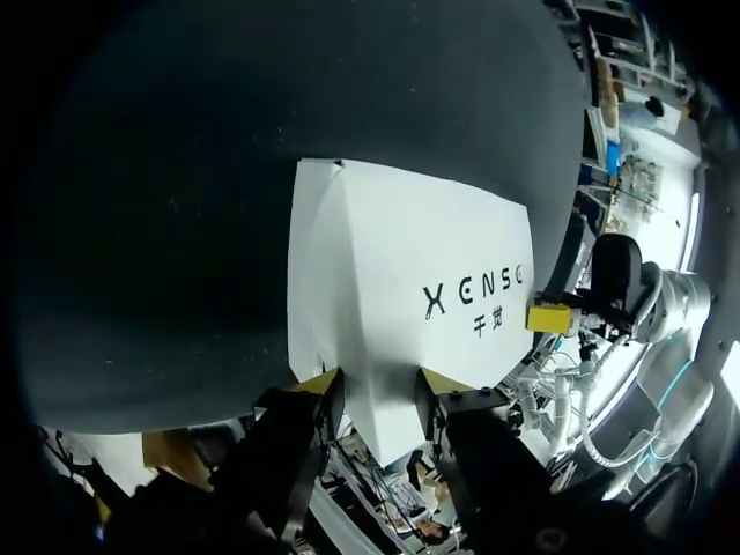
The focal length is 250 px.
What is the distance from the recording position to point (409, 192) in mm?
108

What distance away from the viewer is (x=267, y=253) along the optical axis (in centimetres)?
12.3

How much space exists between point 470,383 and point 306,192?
0.154m

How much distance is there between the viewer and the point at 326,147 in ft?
0.380

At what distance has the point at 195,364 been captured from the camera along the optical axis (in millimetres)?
117

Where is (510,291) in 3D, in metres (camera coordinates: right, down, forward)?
(0.107, 0.005, 0.181)

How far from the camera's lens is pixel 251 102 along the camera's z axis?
0.080 meters

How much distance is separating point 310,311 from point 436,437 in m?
0.083

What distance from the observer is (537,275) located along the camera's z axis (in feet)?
1.464

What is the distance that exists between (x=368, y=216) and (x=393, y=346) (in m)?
0.056

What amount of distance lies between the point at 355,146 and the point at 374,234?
6.8 centimetres

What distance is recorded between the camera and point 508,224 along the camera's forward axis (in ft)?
0.577

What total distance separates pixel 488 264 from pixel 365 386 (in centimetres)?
11.3

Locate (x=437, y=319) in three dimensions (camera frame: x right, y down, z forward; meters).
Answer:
(0.029, 0.017, 0.122)

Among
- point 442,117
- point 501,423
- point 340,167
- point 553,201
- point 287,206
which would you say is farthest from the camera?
point 553,201

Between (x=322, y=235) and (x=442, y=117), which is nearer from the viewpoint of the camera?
(x=322, y=235)

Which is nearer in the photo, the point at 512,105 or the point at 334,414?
the point at 334,414

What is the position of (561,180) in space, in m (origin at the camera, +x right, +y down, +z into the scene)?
(0.359, -0.209, 0.351)

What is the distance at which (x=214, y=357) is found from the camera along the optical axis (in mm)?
124

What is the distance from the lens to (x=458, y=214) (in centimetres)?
13.1

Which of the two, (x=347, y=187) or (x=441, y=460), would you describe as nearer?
(x=441, y=460)

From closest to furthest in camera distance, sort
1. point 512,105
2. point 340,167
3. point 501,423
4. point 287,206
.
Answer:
point 501,423, point 340,167, point 287,206, point 512,105

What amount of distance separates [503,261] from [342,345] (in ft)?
0.446
